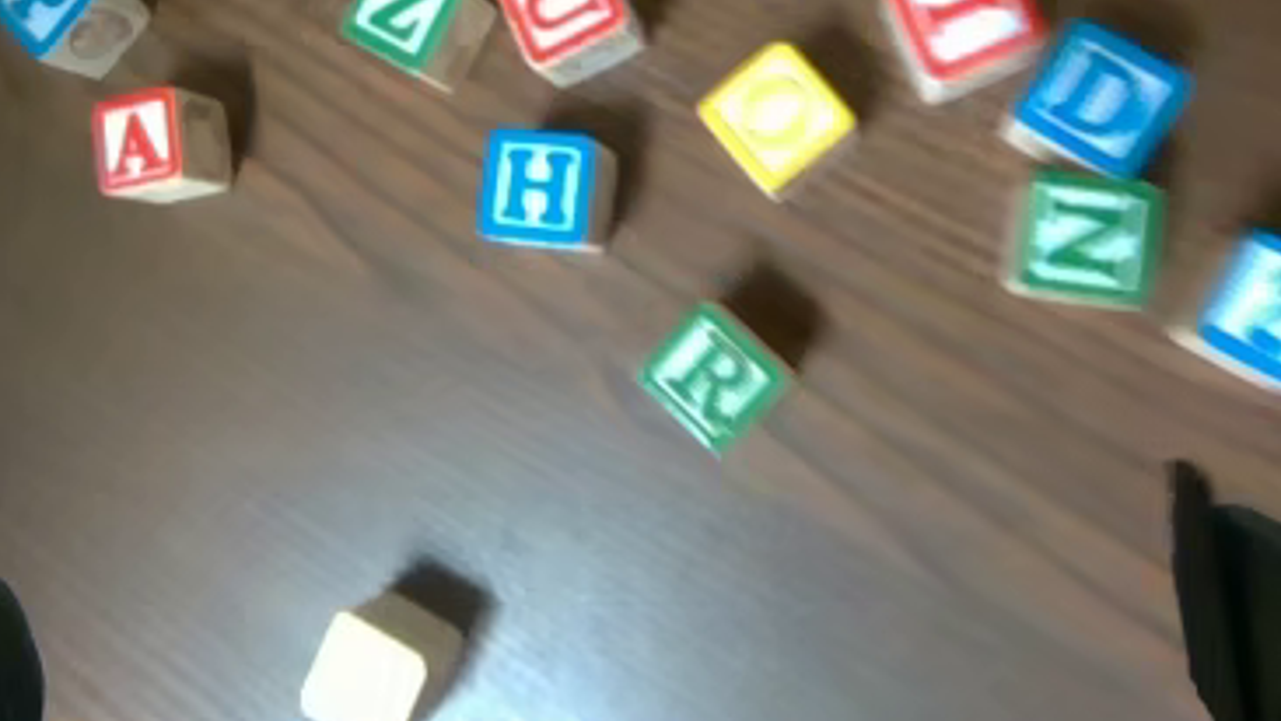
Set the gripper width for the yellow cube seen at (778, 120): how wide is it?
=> 3.0 centimetres
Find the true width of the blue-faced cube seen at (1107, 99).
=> 3.1 centimetres
